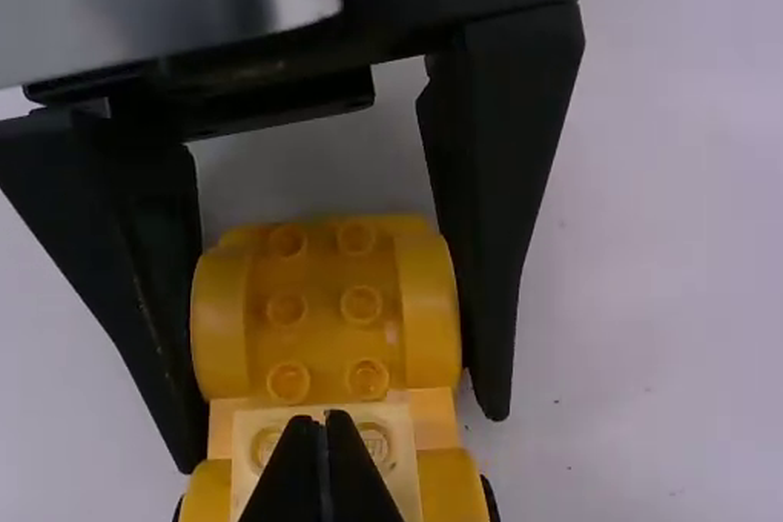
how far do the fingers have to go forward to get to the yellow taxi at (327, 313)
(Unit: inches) 1
